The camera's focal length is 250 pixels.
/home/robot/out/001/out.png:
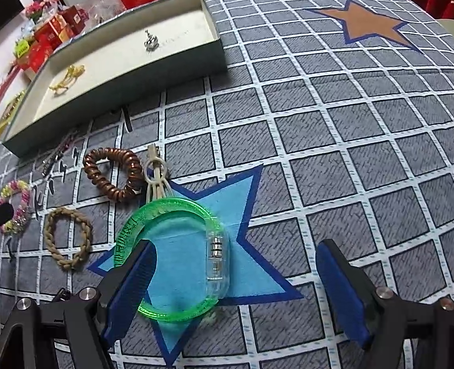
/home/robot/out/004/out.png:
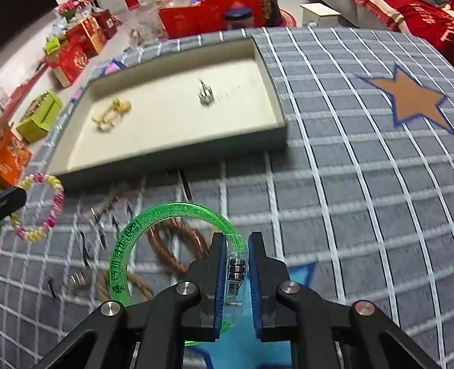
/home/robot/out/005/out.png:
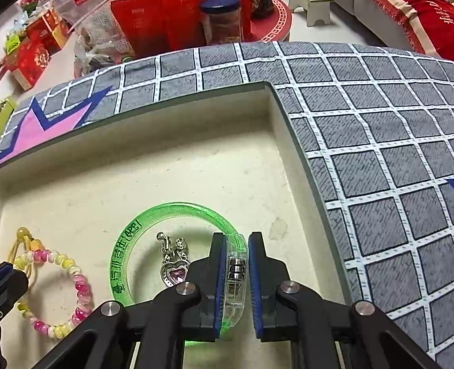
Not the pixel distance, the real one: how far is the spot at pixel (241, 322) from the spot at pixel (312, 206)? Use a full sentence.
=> The distance from the spot at pixel (241, 322) to the spot at pixel (312, 206) is 7.3 cm.
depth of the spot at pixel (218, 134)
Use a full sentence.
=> The photo places the spot at pixel (218, 134) at a depth of 17.6 cm.
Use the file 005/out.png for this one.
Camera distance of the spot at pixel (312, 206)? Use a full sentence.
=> The spot at pixel (312, 206) is at a depth of 12.2 cm.
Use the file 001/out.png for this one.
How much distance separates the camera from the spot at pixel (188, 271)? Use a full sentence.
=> Measured from the camera, the spot at pixel (188, 271) is 13.9 cm away.
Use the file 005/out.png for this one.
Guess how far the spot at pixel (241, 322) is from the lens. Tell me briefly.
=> The spot at pixel (241, 322) sits 11.8 cm from the camera.
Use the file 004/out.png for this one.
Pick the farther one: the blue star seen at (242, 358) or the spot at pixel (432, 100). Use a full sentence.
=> Of the blue star seen at (242, 358) and the spot at pixel (432, 100), the camera is farther from the spot at pixel (432, 100).
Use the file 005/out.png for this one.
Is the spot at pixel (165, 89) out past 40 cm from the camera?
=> nope
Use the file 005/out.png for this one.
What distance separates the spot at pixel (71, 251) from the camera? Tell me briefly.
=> The spot at pixel (71, 251) sits 14.9 cm from the camera.
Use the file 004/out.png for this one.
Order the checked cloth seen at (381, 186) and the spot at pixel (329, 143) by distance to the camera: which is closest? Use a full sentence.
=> Measured from the camera, the closer of the checked cloth seen at (381, 186) and the spot at pixel (329, 143) is the checked cloth seen at (381, 186).
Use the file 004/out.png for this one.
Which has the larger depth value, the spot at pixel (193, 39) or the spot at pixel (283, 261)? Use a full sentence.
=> Of the two, the spot at pixel (193, 39) and the spot at pixel (283, 261), the farther is the spot at pixel (193, 39).
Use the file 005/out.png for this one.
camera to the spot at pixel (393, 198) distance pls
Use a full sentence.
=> The distance between the camera and the spot at pixel (393, 198) comes out to 14.1 cm.
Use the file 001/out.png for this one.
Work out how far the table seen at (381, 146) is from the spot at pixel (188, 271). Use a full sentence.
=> A string stretched from the table seen at (381, 146) to the spot at pixel (188, 271) would measure 15.6 cm.
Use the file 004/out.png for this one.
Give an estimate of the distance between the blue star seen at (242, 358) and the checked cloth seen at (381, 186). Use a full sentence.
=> Going straight from the blue star seen at (242, 358) to the checked cloth seen at (381, 186) covers 18.9 cm.
